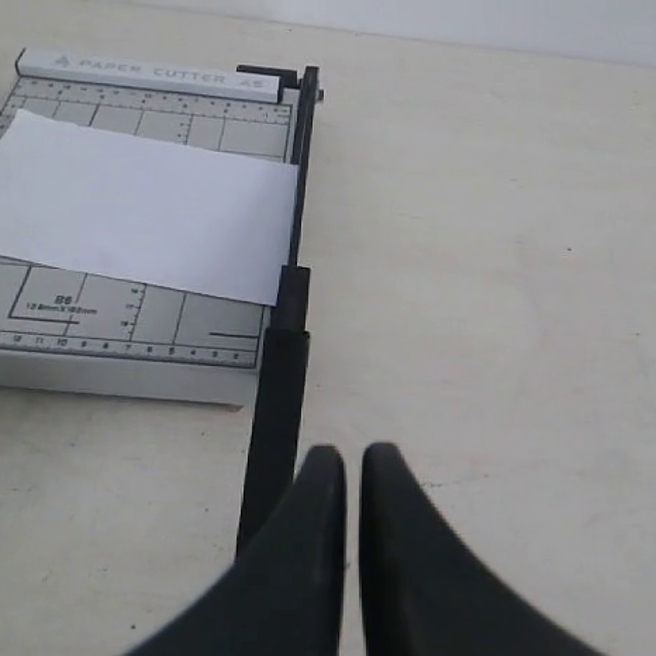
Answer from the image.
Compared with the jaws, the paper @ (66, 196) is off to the left.
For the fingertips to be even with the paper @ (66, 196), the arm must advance 28 cm.
